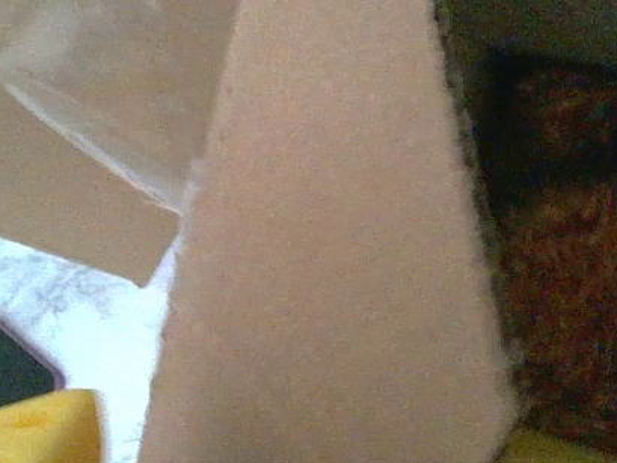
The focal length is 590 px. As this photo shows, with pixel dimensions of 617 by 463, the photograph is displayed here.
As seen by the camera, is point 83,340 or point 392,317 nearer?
point 392,317

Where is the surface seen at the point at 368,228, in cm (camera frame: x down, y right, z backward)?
(0.0, 0.6, -6.2)

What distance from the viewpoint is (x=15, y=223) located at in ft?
0.899

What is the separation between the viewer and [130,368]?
353 mm

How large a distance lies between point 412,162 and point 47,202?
26.5 centimetres

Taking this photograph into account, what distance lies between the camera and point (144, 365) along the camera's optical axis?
1.145 ft

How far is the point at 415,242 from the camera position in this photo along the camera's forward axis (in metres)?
0.058

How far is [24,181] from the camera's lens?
0.882 ft

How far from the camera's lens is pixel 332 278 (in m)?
0.064

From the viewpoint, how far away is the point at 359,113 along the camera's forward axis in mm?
64

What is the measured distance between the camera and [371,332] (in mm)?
61

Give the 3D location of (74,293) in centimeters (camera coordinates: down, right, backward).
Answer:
(4.3, -16.2, -39.5)

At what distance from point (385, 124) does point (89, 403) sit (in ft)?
0.202

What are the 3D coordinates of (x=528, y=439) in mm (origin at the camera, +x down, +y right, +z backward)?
(27, 28, -79)

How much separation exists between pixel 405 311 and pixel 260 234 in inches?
0.85

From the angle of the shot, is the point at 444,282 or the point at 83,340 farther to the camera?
the point at 83,340

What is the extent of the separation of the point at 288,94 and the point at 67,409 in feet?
0.173

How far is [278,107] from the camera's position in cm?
7.0

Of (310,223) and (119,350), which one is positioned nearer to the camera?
(310,223)

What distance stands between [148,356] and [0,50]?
0.193m
